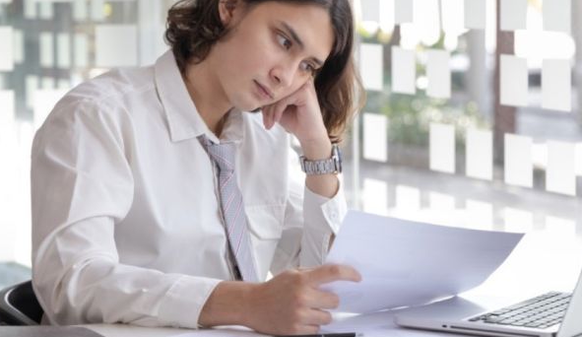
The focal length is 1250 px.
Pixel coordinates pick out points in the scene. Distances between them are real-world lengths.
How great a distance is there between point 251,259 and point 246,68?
402mm

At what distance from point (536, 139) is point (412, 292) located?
188cm

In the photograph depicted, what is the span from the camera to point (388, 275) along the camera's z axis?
1984 millimetres

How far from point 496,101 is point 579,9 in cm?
52

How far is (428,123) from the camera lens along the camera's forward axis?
4.32m

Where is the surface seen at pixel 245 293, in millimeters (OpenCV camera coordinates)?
(-70, 192, 1926)

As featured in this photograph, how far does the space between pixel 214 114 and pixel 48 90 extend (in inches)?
83.9

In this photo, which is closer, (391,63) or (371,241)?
(371,241)

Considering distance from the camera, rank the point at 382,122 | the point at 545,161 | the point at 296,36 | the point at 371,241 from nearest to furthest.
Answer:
the point at 371,241, the point at 296,36, the point at 545,161, the point at 382,122

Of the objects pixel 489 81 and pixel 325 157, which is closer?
pixel 325 157

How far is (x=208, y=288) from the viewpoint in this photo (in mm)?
1953

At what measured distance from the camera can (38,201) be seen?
7.08 feet

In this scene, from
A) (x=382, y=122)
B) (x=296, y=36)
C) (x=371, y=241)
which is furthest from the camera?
(x=382, y=122)

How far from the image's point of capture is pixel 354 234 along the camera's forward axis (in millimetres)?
1882

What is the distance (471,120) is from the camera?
416 centimetres

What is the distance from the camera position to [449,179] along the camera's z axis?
13.8 feet

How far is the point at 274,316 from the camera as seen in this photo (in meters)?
1.88

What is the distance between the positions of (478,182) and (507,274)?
31 cm

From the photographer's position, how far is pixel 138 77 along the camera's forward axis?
7.96 ft

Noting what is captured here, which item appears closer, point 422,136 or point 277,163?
point 277,163

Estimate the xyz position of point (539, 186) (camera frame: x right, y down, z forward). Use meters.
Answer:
(0.77, 0.06, 3.85)

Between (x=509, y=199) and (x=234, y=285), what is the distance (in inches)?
84.9

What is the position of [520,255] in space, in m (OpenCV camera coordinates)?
(0.74, 0.28, 3.99)
